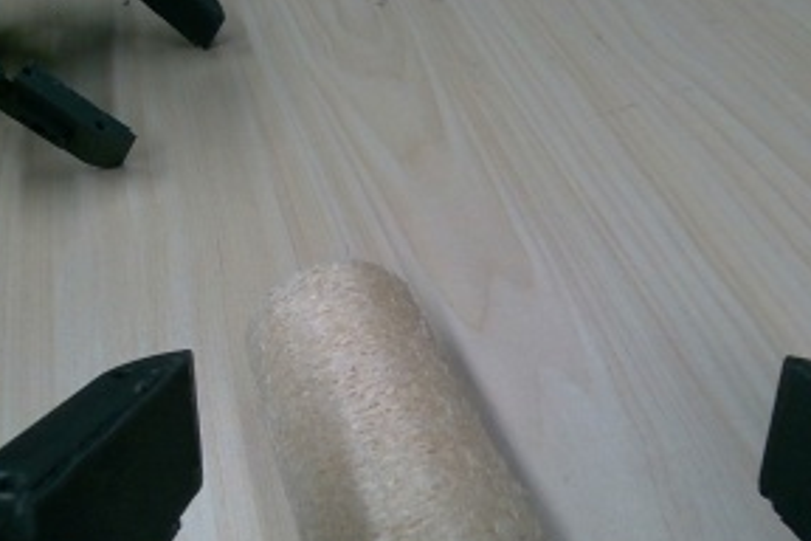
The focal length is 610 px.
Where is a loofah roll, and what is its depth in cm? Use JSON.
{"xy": [418, 525], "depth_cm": 11.2}
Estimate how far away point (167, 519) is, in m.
0.08
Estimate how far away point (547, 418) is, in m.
0.17
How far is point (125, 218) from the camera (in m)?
0.23
